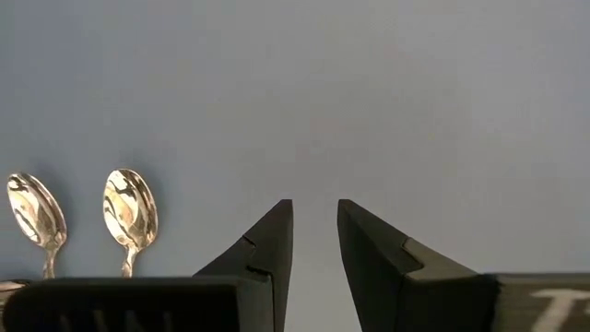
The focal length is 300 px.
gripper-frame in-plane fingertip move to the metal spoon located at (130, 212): left by 11.1 centimetres, then down by 3.5 centimetres
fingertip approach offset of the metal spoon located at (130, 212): 6.4 centimetres
